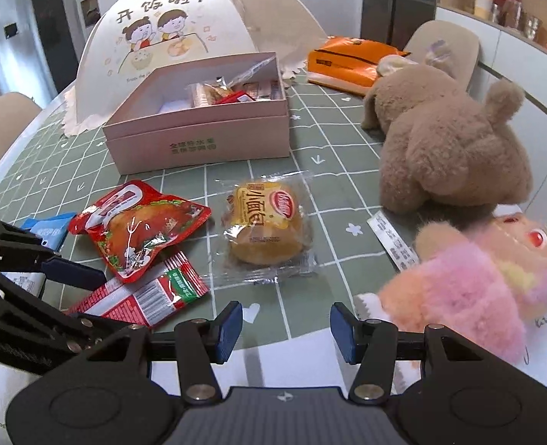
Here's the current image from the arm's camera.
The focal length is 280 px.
The spot at (153, 115) and the spot at (199, 161) differ in depth, and the closer of them is the spot at (153, 115).
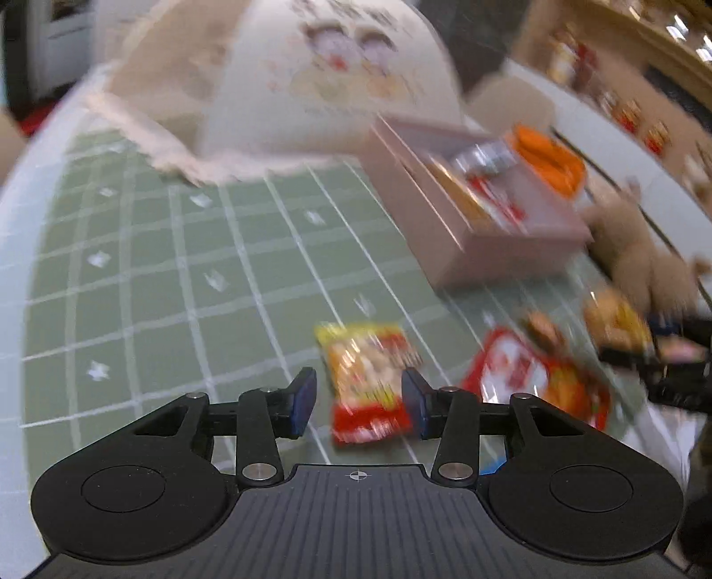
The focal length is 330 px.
The spot at (241, 98) and the spot at (424, 91) differ in depth, and the closer of them is the spot at (241, 98).
